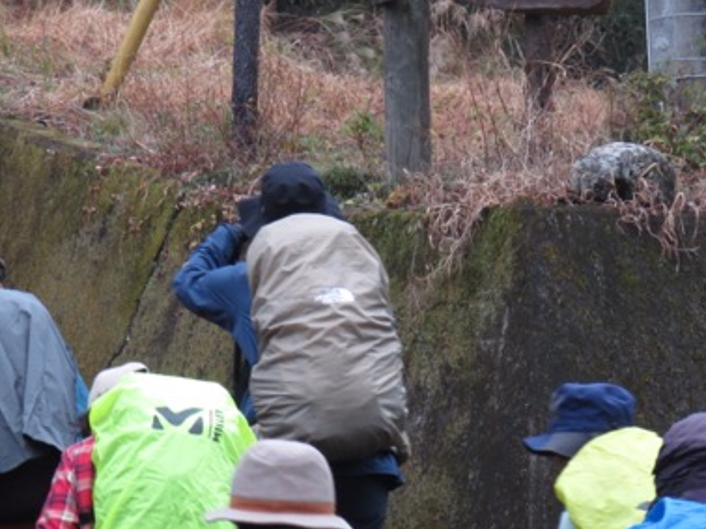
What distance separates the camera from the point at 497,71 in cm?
1059

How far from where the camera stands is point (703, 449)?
3327 mm

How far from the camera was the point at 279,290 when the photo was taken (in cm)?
511

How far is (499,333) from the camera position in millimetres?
6594

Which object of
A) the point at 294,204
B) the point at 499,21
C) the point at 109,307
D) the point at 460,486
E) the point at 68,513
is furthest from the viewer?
the point at 499,21

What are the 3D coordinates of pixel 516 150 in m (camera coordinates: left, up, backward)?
(-0.78, 0.54, -7.69)

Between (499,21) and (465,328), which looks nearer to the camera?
(465,328)

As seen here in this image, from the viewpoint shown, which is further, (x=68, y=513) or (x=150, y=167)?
(x=150, y=167)

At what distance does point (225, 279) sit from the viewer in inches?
215

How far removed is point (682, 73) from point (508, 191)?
8.02ft

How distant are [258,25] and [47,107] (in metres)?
2.05

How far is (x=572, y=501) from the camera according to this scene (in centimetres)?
388

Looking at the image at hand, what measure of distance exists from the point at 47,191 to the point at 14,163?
0.48 meters

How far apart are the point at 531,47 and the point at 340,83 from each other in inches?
140

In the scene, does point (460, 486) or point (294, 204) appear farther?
point (460, 486)

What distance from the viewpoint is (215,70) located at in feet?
37.2

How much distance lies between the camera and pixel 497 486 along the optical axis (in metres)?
6.38

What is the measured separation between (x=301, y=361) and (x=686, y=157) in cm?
411

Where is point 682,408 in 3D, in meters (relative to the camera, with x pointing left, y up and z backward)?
(-1.35, -0.59, -6.61)

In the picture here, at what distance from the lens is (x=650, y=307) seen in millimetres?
6726

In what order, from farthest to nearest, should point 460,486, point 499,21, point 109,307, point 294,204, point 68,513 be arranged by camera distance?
1. point 499,21
2. point 109,307
3. point 460,486
4. point 294,204
5. point 68,513

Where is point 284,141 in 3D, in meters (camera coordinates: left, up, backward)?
(0.38, 0.68, -9.00)

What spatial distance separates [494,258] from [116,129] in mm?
3668
